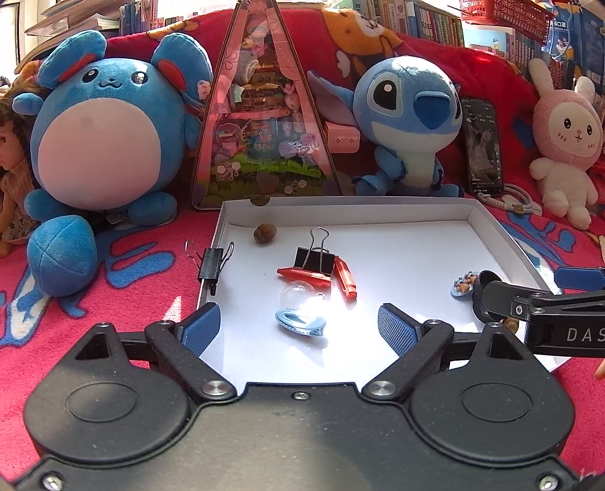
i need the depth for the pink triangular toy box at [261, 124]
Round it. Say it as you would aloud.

twenty-nine centimetres

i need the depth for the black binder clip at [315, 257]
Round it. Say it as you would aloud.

twenty-four centimetres

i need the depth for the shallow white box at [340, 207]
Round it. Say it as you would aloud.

twenty-nine centimetres

